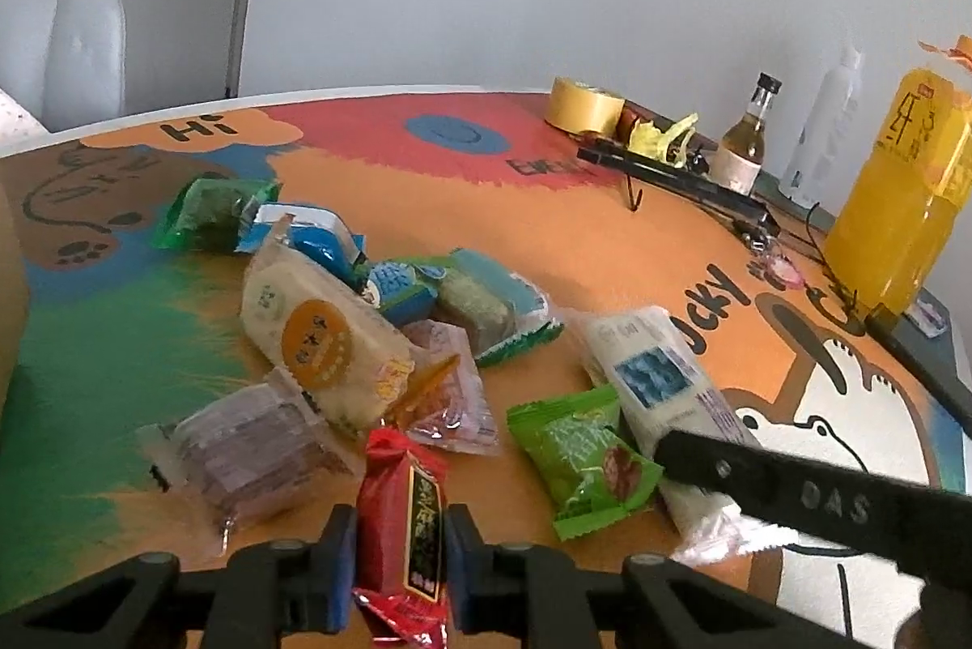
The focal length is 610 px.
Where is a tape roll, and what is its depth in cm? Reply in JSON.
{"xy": [587, 105], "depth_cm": 55.9}
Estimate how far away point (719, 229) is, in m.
0.473
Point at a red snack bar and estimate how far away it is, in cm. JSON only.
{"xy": [405, 531], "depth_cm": 14.1}
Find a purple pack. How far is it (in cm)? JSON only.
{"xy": [255, 458], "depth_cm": 17.3}
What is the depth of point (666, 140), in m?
0.528
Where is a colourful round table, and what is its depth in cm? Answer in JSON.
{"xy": [611, 255], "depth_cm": 37.6}
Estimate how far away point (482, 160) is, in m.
0.460
